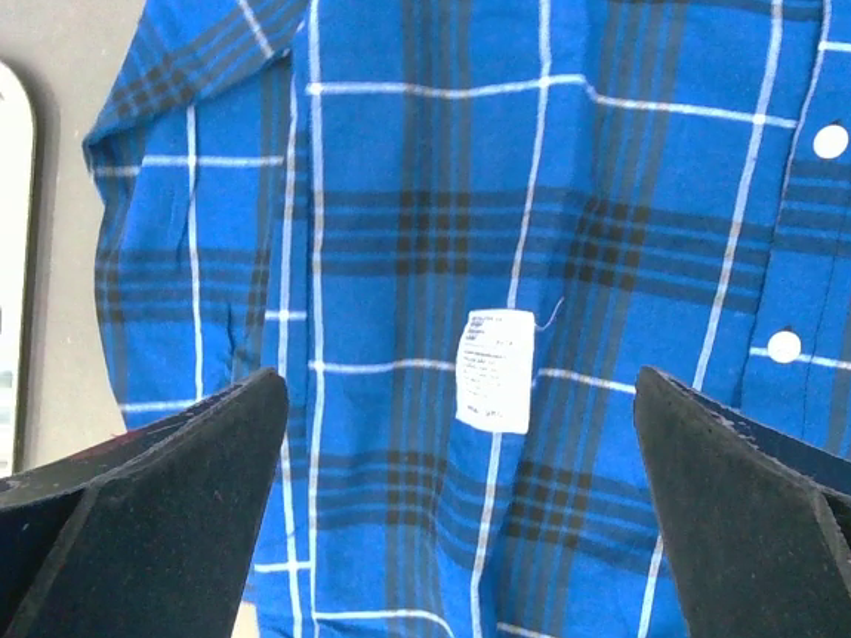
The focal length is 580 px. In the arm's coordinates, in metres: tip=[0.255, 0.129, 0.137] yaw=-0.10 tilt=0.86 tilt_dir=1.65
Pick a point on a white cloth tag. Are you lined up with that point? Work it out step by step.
White cloth tag: at (495, 351)
Where the gripper would land if it went straight down: (505, 340)
Error right in the picture ≈ -0.005 m
Error up in the picture ≈ -0.006 m
Picture right, in the arm's axes = (cos(yaw), sin(yaw)) = (cos(-0.10), sin(-0.10)) = (0.995, -0.100)
Picture up, in the arm's axes = (-sin(yaw), cos(yaw)) = (0.100, 0.995)
Move = error right · picture right + error up · picture up = -0.005 · (0.995, -0.100) + (-0.006) · (0.100, 0.995) = (-0.006, -0.005) m
New position = tip + move = (0.255, 0.129) + (-0.006, -0.005) = (0.249, 0.124) m
Distance to move = √((-0.006)² + (-0.005)²) = 0.008 m
Lined up (within 0.02 m)? 0.008 < 0.02, so yes
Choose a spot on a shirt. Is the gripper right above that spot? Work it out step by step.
Shirt: at (666, 148)
Where the gripper would land if it went straight down: (505, 340)
Error right in the picture ≈ 0.065 m
Error up in the picture ≈ 0.082 m
Picture right, in the arm's axes = (cos(yaw), sin(yaw)) = (cos(-0.10), sin(-0.10)) = (0.995, -0.100)
Picture up, in the arm's axes = (-sin(yaw), cos(yaw)) = (0.100, 0.995)
Move = error right · picture right + error up · picture up = 0.065 · (0.995, -0.100) + 0.082 · (0.100, 0.995) = (0.073, 0.075) m
New position = tip + move = (0.255, 0.129) + (0.073, 0.075) = (0.328, 0.204) m
Distance to move = √(0.073² + 0.075²) = 0.105 m
Lined up (within 0.02 m)? 0.105 ≥ 0.02, so no
